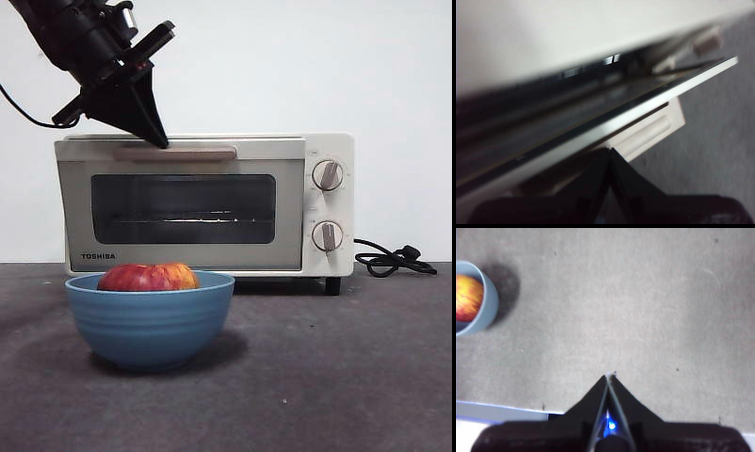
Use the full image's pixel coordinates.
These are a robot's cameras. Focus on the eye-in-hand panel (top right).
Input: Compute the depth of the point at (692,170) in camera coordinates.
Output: Estimated at 0.374 m.
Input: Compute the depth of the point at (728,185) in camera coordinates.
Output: Estimated at 0.397 m.
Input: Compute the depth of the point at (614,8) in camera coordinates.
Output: Estimated at 0.135 m.
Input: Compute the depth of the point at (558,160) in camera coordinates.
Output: Estimated at 0.107 m.
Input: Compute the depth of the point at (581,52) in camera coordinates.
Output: Estimated at 0.128 m.
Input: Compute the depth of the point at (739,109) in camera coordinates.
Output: Estimated at 0.461 m.
